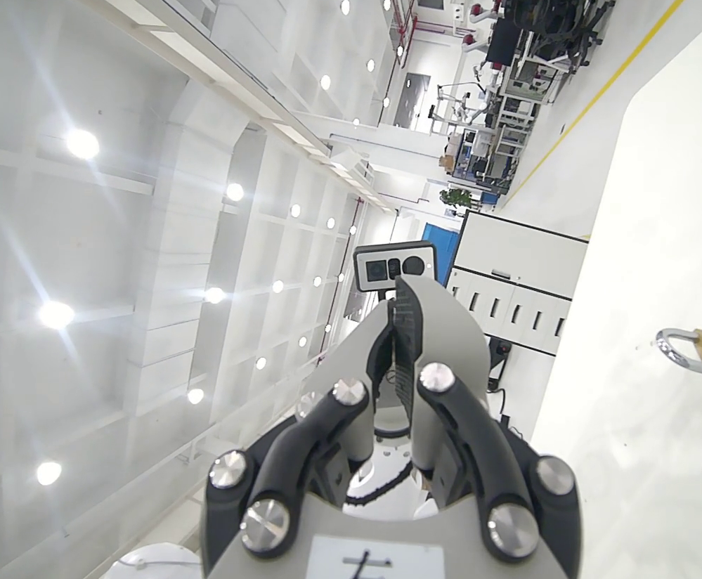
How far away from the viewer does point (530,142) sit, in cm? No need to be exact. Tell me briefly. From the lens, point (530,142) is about 539 centimeters away.
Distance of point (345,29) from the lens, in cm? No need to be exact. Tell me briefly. Looking through the camera, point (345,29) is about 518 centimeters away.
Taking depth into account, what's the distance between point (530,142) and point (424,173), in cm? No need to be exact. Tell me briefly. The estimated distance from point (424,173) to point (530,142) is 190 centimeters.
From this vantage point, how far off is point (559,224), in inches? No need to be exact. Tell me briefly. The range from the camera to point (559,224) is 121 inches.
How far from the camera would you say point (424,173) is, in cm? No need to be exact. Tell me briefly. From where the picture was taken, point (424,173) is about 538 centimeters away.
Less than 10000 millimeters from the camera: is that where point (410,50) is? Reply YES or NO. YES
